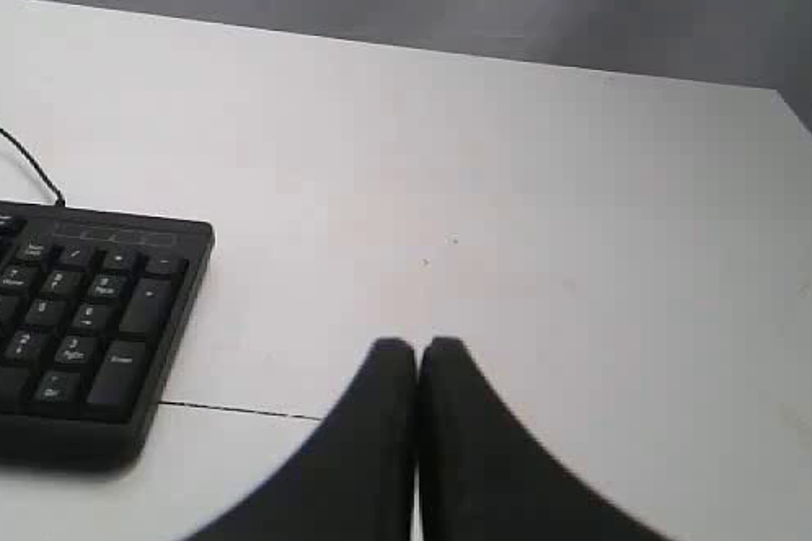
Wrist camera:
In the gripper's forward direction, the gap from the tips to the keyboard at (39, 328) measures 19.0 cm.
The horizontal offset in the image from the tool tip to the keyboard at (39, 328) is 14.6 cm to the left.
